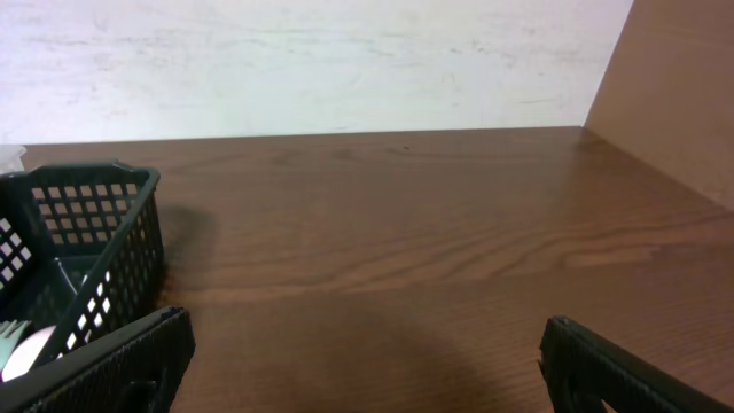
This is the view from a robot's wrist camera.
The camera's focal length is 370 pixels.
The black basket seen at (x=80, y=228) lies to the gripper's left.
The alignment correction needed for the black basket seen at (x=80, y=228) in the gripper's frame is 251 millimeters to the left and 83 millimeters down.
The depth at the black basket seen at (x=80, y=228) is 325 millimeters.
